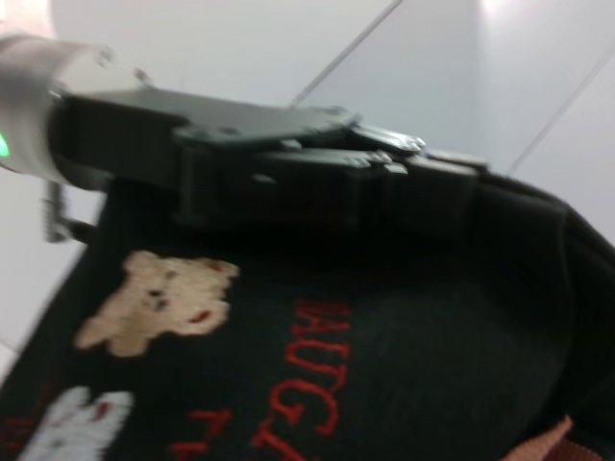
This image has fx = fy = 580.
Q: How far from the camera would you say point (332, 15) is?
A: About 39.4 in from the camera.
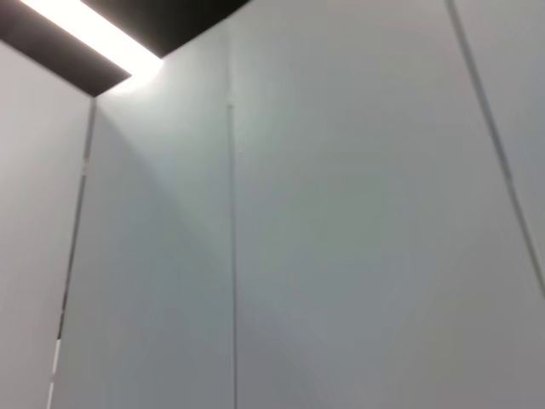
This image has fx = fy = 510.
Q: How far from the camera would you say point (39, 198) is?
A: About 40.9 in from the camera.
